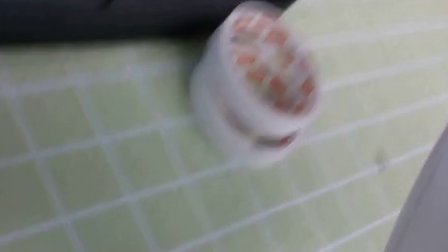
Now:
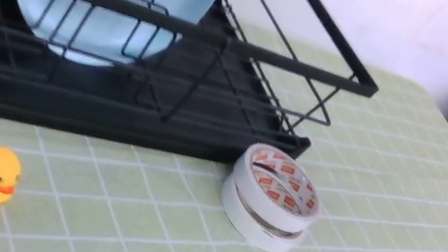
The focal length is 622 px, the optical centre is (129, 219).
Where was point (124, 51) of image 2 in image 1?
out of view
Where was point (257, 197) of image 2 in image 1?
[242, 101]
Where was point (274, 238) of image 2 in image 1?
[264, 150]
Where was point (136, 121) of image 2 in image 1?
[61, 17]
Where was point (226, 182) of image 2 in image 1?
[195, 76]
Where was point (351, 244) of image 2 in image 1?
[350, 120]
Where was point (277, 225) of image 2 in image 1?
[267, 133]
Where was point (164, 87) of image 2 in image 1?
out of view
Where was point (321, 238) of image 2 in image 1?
[316, 123]
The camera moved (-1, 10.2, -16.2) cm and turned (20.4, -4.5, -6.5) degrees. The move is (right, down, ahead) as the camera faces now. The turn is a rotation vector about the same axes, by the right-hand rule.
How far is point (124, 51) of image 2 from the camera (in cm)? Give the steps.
In image 1: out of view, so can't triangulate
Depth ≈ 56.1 cm
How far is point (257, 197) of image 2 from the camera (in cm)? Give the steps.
In image 1: (242, 101)
Lens distortion: small
With the camera's turn undone = (242, 101) rotated by (-20.4, 4.5, 6.5) degrees = (294, 341)
Parallax in y = 341 − 197 = 144 px
Pixels from centre = 341 − 219 = 122 px
Depth = (focal length × move down − pixels from centre × move ahead) / parallax = (622 × 10.2 − 122 × (-16.2)) / 144 = (6344.4 − (-1976.4)) / 144 = 8320.8 / 144 = 57.8 cm
